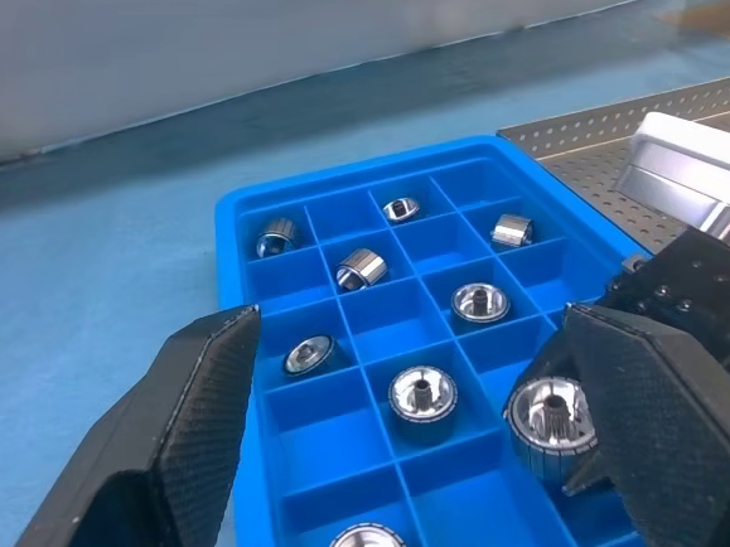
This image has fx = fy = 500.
### Depth of the surface at x=405, y=270 from the viewer?
Somewhere near 32.5 centimeters.

### Report the depth value at the surface at x=484, y=397.
23.6 centimeters, roughly.

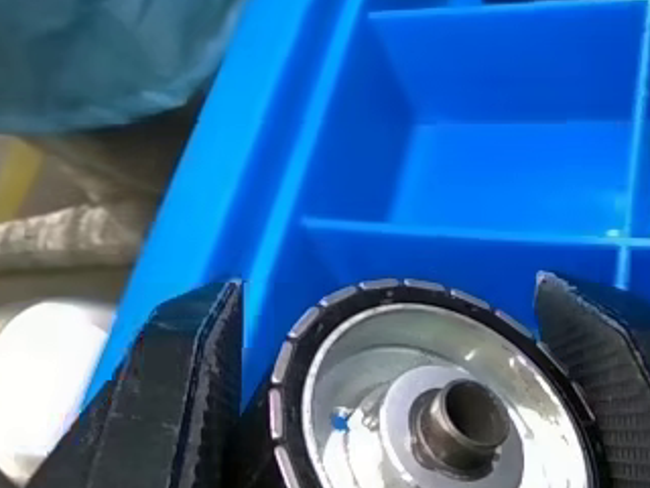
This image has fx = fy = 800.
### Depth of the surface at x=600, y=448 from the viewer?
Somewhere near 8.4 centimeters.

### Report the depth value at the surface at x=252, y=440.
7.8 centimeters, roughly.

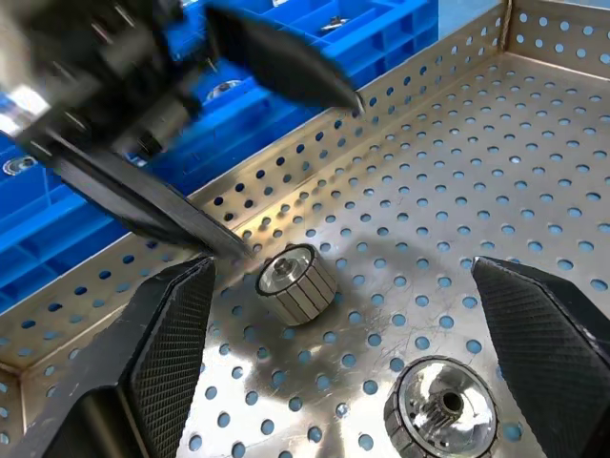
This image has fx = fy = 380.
### Depth of the surface at x=478, y=384 from the viewer?
Somewhere near 12.6 centimeters.

### Report the depth value at the surface at x=408, y=416.
12.7 centimeters, roughly.

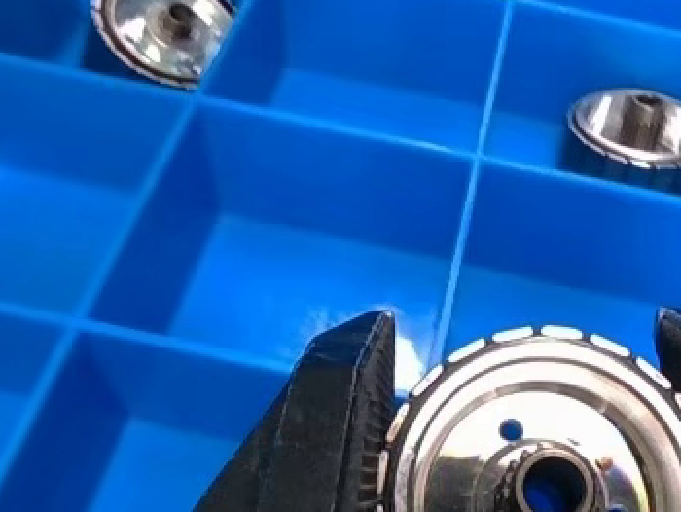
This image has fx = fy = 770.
### Depth of the surface at x=623, y=232 from the viewer?
Somewhere near 14.5 centimeters.

### Report the depth value at the surface at x=37, y=37.
18.3 centimeters, roughly.

